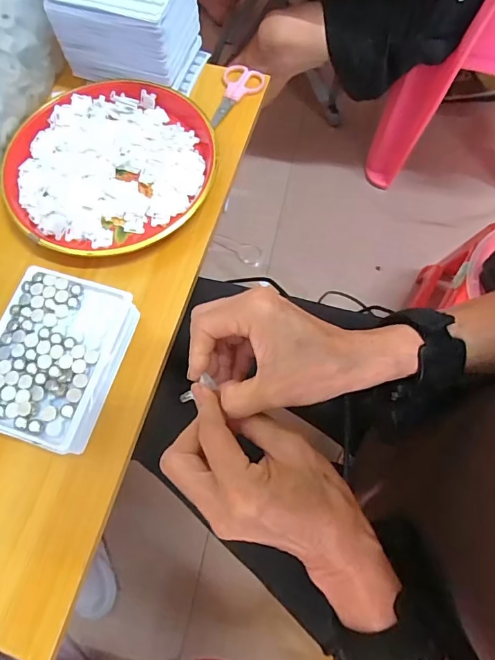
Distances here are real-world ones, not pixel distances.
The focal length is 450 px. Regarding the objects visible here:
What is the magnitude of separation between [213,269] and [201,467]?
0.73 m

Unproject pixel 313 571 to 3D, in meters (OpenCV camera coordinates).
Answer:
(0.036, 0.138, 0.277)

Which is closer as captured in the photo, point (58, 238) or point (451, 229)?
point (58, 238)

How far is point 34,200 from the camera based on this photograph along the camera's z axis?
427mm

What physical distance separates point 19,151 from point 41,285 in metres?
0.19

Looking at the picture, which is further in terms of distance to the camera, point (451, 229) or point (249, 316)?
point (451, 229)

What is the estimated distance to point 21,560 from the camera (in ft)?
1.14

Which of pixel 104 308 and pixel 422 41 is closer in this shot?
pixel 104 308

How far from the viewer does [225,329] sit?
0.28 metres

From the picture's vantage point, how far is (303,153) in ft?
3.64

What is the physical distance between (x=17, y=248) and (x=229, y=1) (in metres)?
1.05

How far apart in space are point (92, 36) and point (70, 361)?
33.7cm

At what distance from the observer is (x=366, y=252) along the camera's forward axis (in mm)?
990

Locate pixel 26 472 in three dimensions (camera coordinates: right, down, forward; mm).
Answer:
(-185, 117, 368)

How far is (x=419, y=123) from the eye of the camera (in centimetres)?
89.2

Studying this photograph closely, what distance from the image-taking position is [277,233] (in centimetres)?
100.2

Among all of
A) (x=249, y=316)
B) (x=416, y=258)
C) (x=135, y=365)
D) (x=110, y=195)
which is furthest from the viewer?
(x=416, y=258)

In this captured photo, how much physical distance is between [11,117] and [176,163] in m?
0.18

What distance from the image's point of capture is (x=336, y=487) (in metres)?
0.27

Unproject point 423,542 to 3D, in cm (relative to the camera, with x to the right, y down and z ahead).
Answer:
(11.6, 14.0, 32.5)

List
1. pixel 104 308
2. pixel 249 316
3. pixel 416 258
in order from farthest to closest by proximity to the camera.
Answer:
pixel 416 258, pixel 104 308, pixel 249 316

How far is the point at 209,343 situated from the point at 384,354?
0.11 metres

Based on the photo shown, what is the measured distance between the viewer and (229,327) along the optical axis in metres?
0.28
